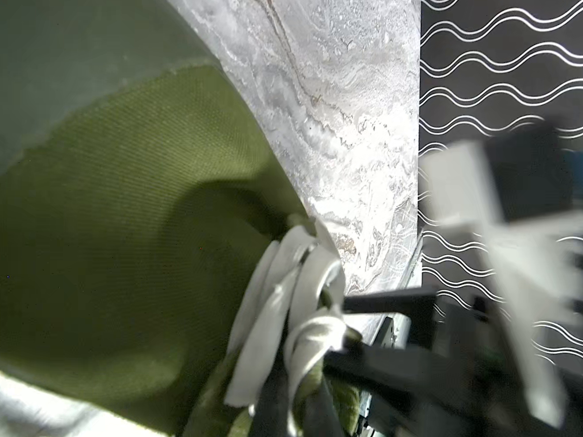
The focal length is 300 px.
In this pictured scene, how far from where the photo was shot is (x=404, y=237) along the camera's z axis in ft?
1.500

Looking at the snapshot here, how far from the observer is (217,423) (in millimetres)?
97

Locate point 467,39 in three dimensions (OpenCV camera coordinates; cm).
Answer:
(24.0, -22.8, 39.5)

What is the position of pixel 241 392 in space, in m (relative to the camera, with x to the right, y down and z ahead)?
(-0.014, 0.047, 0.088)

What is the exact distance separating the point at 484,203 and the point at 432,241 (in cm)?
49.0

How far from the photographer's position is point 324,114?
0.216m

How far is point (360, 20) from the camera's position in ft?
0.793

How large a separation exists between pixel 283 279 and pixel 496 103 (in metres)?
0.455

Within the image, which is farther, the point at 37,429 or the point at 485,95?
the point at 485,95

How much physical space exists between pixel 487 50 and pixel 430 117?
10.7 cm

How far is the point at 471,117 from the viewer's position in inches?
17.01

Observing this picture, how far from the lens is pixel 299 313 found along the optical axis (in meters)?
0.094

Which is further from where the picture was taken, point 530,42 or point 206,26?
point 530,42

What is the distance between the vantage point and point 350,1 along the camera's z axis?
0.736 ft

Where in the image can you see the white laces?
(270, 307)

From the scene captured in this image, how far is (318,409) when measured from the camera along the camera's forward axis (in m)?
0.073

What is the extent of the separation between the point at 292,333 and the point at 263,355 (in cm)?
1.0

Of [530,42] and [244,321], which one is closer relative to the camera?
[244,321]
